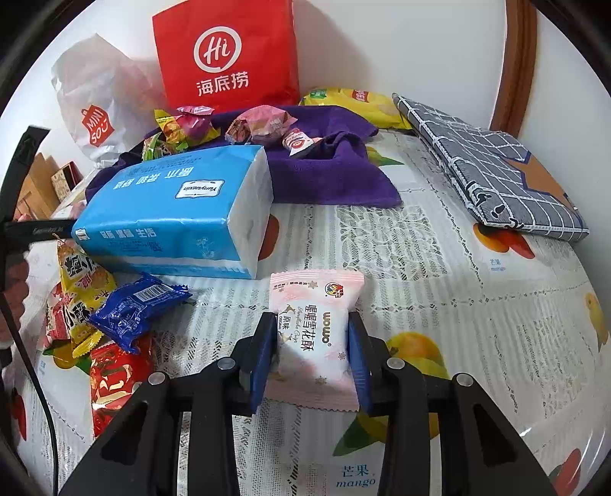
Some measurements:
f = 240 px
Work out which of the pale pink WOWO snack packet at x=315, y=328 and the yellow chip bag at x=355, y=103 is closer to the camera.
[A] the pale pink WOWO snack packet
[B] the yellow chip bag
[A] the pale pink WOWO snack packet
how much farther is the point at x=391, y=280 compared to the blue tissue pack at x=180, y=214
[A] 37 millimeters
[B] 124 millimeters
[C] 68 millimeters
[D] 21 millimeters
[A] 37 millimeters
From the camera, how far is the point at x=422, y=281?
[A] 55 millimeters
[B] 89 millimeters
[C] 228 millimeters
[D] 142 millimeters
[D] 142 millimeters
Could you check if the blue snack packet at x=134, y=309 is closer to the camera than 46 millimeters?
[A] No
[B] Yes
[A] No
Estimate the camera's range to the grey checked cushion at x=497, y=172.
[A] 110 millimeters
[B] 213 millimeters
[C] 29 millimeters
[D] 57 millimeters
[B] 213 millimeters
What distance separates the point at x=391, y=359 from the camera?
[A] 78 millimeters
[B] 136 millimeters
[A] 78 millimeters
